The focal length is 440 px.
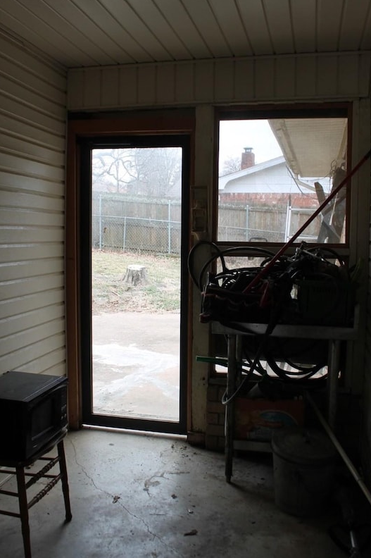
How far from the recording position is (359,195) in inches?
119

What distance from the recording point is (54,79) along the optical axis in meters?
3.29

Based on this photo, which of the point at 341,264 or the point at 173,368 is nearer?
the point at 341,264

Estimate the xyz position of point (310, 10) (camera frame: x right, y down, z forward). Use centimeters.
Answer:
(71, -152, 242)

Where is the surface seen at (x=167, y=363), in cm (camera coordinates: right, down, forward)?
(-15, 69, 367)

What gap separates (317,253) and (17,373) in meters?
2.08

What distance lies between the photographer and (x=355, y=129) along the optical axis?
3017mm

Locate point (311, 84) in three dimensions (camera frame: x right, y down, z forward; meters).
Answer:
(0.90, -1.38, 3.07)

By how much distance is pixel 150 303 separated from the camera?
3597mm

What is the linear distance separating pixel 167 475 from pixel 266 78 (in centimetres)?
287

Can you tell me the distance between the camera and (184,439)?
11.6 feet

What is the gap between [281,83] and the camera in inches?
122

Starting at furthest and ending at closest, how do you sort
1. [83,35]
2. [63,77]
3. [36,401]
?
[63,77], [83,35], [36,401]

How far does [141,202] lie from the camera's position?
350cm

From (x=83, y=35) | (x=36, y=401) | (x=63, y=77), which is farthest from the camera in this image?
(x=63, y=77)

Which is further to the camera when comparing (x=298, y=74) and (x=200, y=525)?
(x=298, y=74)

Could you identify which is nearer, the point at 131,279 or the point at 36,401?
the point at 36,401

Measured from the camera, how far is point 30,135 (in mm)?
3046

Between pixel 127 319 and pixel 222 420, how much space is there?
1.09 meters

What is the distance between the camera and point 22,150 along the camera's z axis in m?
2.97

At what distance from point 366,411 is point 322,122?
6.67 ft

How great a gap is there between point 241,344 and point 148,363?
3.38 feet

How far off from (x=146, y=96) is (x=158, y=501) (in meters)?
2.84
